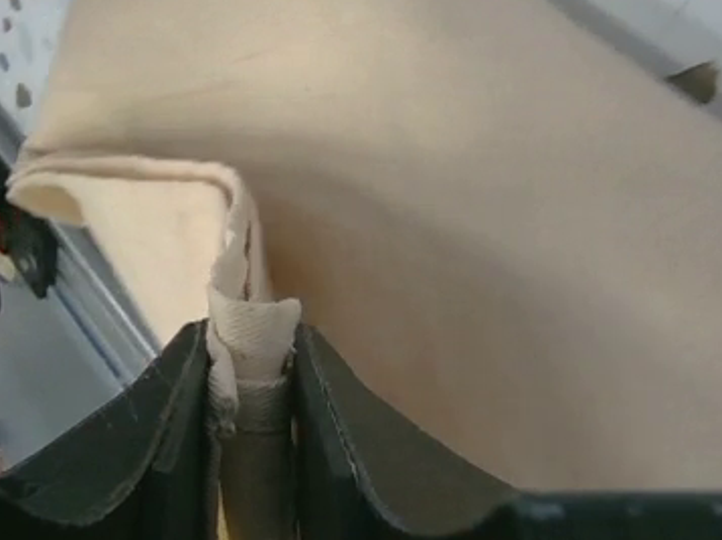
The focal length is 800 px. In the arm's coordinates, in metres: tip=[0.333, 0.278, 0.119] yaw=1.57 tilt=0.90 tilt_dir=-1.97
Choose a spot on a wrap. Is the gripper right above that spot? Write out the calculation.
Wrap: at (466, 209)
Going straight down, the gripper lands at: (432, 238)
Gap right in the picture ≈ 0.004 m
Gap up in the picture ≈ 0.008 m
Picture right, in the arm's axes = (cos(yaw), sin(yaw)) = (cos(1.57), sin(1.57)) = (0.001, 1.000)
Picture up, in the arm's axes = (-sin(yaw), cos(yaw)) = (-1.000, 0.001)
Move = gap right × picture right + gap up × picture up = 0.004 × (0.001, 1.000) + 0.008 × (-1.000, 0.001) = (-0.008, 0.004) m
Target = tip + move = (0.333, 0.278) + (-0.008, 0.004) = (0.325, 0.282) m
Length of the move = √((-0.008)² + 0.004²) = 0.009 m
Lined up (within 0.02 m)? 0.009 < 0.02, so yes
